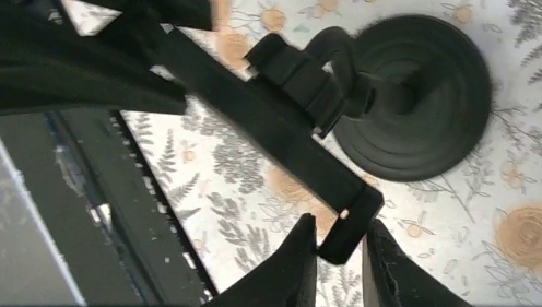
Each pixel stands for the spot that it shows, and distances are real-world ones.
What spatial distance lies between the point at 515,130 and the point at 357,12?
13.4 centimetres

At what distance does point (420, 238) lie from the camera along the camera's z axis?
1.046ft

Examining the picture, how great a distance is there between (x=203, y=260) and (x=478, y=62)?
0.853ft

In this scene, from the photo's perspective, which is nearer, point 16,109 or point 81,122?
point 16,109

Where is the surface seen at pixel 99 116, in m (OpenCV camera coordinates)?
(-0.142, -0.031, 0.428)

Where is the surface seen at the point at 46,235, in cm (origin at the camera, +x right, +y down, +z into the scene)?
(-20.1, 7.5, 46.2)

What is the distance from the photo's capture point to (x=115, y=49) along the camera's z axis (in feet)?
0.445

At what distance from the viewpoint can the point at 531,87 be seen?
28.2 cm

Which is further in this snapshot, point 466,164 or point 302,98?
point 466,164

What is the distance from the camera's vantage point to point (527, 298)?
0.290m

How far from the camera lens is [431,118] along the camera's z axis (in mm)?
297

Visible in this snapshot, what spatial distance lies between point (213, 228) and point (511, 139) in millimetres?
236

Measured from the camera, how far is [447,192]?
30.9cm

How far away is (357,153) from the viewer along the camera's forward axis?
325mm

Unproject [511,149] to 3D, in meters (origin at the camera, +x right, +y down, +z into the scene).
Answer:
(0.157, -0.003, 0.290)

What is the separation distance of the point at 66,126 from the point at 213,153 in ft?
0.480

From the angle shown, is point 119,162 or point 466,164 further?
point 119,162

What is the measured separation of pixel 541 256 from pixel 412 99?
134mm

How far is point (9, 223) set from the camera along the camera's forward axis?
0.481 m

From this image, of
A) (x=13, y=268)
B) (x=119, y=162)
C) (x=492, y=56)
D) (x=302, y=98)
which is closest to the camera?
(x=302, y=98)

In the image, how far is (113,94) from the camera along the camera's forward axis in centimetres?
13.3

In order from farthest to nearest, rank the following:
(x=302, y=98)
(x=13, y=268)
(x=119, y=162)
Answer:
1. (x=13, y=268)
2. (x=119, y=162)
3. (x=302, y=98)

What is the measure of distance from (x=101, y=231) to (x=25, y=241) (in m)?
0.090
